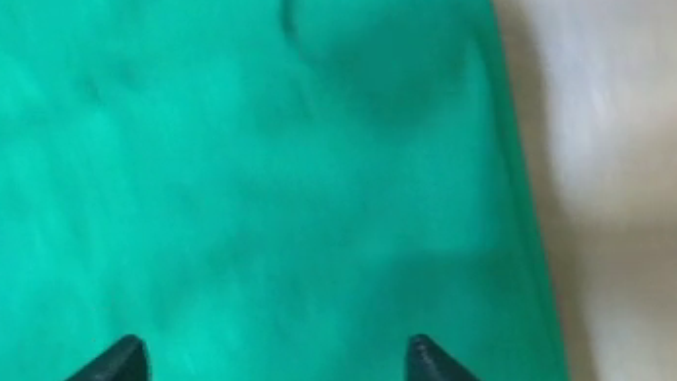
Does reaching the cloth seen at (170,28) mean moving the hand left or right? Left
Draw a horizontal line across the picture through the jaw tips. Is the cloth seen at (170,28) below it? No
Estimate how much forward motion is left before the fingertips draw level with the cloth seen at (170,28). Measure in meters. Roughly 0.11 m
